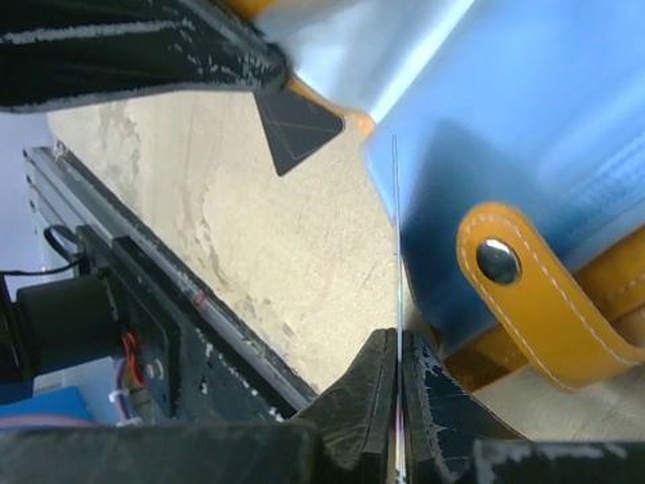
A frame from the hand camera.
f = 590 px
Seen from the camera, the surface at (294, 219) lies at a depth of 24.8 centimetres.
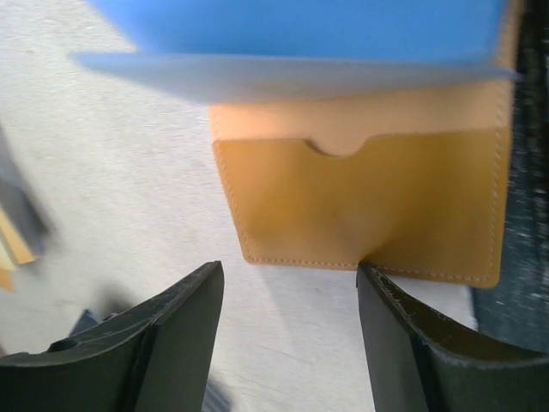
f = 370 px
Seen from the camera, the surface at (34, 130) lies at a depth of 20.0 centimetres.
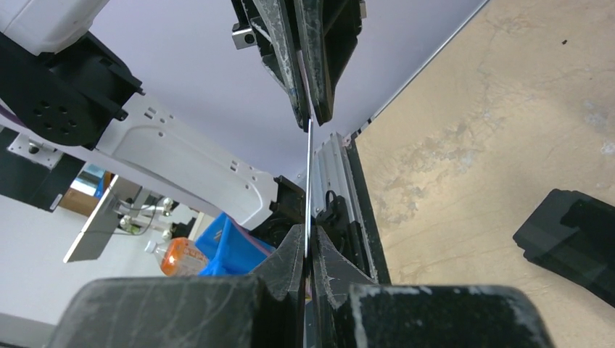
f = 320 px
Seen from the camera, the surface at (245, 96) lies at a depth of 62.7 centimetres.
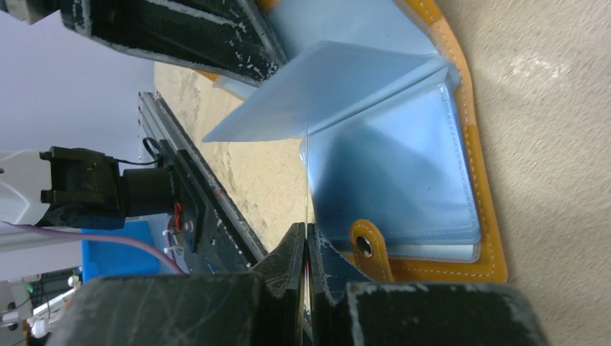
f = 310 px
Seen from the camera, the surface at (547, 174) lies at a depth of 9.9 centimetres.
